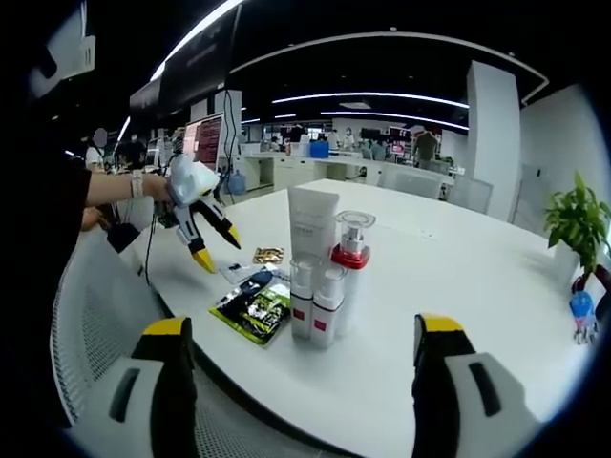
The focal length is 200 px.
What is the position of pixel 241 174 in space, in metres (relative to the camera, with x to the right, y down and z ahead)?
(-1.151, -1.017, 3.530)

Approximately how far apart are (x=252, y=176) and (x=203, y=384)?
12.447 ft

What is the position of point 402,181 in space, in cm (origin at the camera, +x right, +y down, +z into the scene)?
(66.9, -31.6, 121.1)

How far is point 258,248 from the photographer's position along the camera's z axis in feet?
1.523

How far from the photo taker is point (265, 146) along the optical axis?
12.216 ft

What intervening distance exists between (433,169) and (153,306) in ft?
12.579

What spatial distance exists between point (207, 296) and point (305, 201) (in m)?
0.242

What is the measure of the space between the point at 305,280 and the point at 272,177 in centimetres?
377.6

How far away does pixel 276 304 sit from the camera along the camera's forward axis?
295 mm

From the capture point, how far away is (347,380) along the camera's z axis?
0.587 ft

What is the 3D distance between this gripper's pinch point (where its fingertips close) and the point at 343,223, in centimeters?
9.6

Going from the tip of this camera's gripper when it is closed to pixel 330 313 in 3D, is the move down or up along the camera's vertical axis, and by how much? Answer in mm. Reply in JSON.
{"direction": "down", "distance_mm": 32}

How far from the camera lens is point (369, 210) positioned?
72.9 cm

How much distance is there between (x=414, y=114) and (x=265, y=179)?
4.171m

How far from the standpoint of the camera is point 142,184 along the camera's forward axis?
26.6 centimetres

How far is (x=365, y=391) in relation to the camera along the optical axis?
0.530ft

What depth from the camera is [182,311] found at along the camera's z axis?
0.264 m

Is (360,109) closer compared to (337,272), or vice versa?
(337,272)

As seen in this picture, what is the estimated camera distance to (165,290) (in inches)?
11.94

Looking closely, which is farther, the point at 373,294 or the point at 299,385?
the point at 373,294

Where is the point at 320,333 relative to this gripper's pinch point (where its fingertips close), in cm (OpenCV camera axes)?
(0.9, 6.6, 8.3)

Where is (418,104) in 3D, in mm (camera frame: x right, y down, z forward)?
(3003, -3230, 3838)

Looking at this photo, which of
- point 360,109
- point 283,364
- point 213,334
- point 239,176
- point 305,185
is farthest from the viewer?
point 360,109

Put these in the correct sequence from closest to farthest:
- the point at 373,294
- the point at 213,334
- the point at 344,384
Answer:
1. the point at 344,384
2. the point at 213,334
3. the point at 373,294

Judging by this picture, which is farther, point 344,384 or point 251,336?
point 251,336

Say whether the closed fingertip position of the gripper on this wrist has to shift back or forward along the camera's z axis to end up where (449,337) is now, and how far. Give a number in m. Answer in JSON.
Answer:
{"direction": "back", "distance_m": 0.061}
